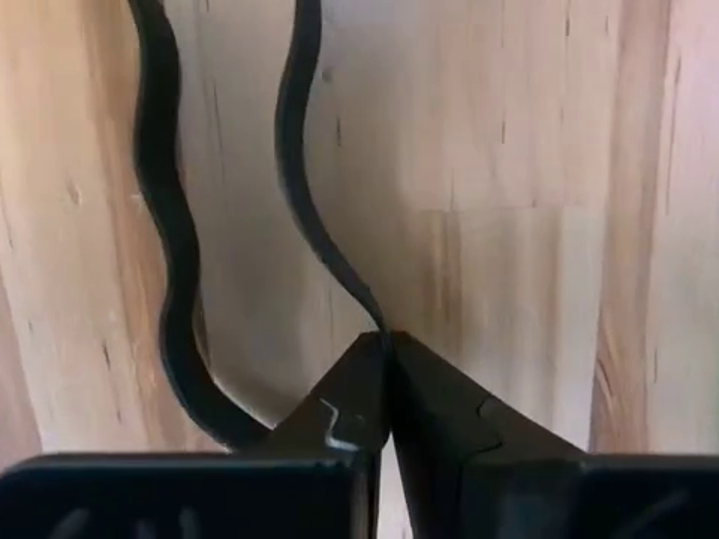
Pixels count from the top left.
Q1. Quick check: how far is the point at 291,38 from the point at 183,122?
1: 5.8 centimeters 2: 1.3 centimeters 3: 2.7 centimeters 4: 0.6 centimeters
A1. 3

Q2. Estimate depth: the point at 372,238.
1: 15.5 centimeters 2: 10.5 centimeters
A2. 2

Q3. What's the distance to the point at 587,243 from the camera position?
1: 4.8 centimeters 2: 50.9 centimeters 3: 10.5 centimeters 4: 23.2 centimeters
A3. 3

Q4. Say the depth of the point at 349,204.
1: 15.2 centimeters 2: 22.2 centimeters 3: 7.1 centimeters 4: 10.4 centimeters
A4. 4

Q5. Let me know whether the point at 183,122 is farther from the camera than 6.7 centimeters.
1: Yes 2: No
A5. 1

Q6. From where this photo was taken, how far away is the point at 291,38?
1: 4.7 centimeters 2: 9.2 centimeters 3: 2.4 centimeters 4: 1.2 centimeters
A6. 2

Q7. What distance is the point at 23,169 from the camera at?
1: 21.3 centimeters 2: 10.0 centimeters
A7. 2

